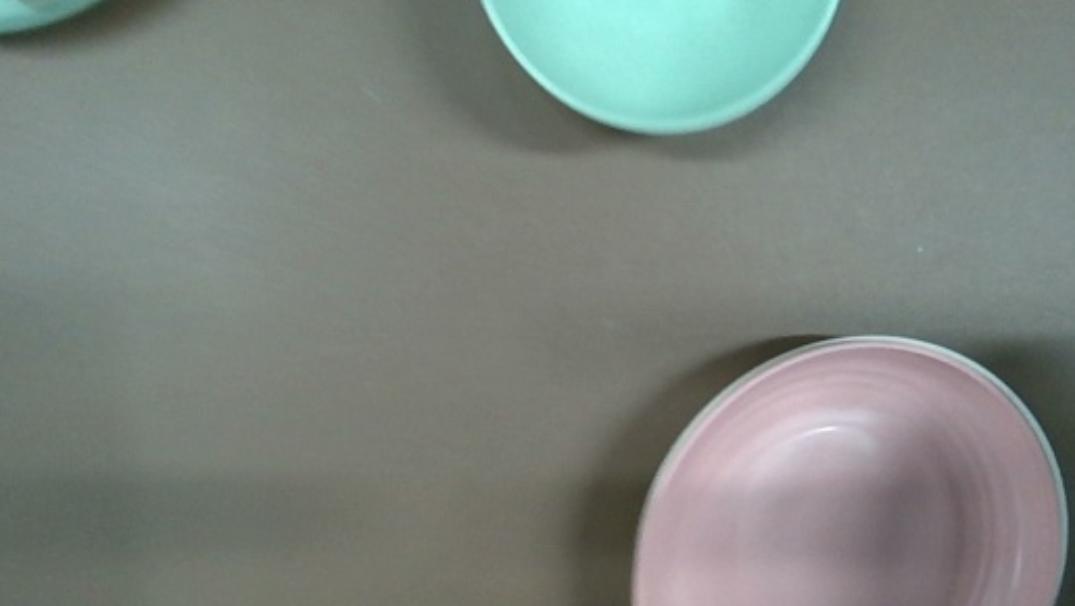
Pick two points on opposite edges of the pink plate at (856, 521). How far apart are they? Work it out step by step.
Physical size ~ 19.3 cm
Edges: (634, 564), (1066, 539)
Size in the image = sqrt((1066 - 634)**2 + (564 - 539)**2) = 433 px
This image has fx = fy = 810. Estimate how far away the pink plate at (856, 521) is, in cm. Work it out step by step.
Depth = focal length * physical size / size in the image = 810 * 19.3 / 433 = 36.1 cm
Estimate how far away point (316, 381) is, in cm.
34.2
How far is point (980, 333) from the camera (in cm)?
36.6
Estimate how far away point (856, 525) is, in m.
0.36
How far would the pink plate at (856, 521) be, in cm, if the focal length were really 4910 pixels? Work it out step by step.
Depth = focal length * physical size / size in the image = 4910 * 19.3 / 433 = 218.9 cm
